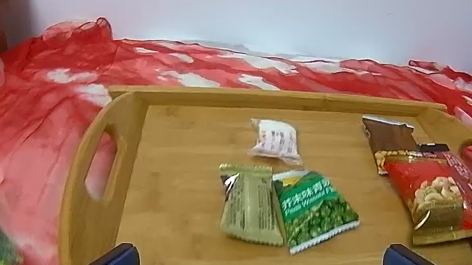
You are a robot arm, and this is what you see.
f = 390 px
(1) What depth does the camera see the wooden tray at? Round it.
Solution: 24 cm
(2) The gold packet at <249, 203> less wide than 1.9 cm?
Solution: No
(3) I'm wondering how far the brown bar at <388, 135> is from the small white packet at <276, 137>. Round it.
Solution: 11 cm
(4) Distance of the wooden tray at <184, 241> relative to the green pea packet at <315, 210>? Round it.
Solution: 9 cm
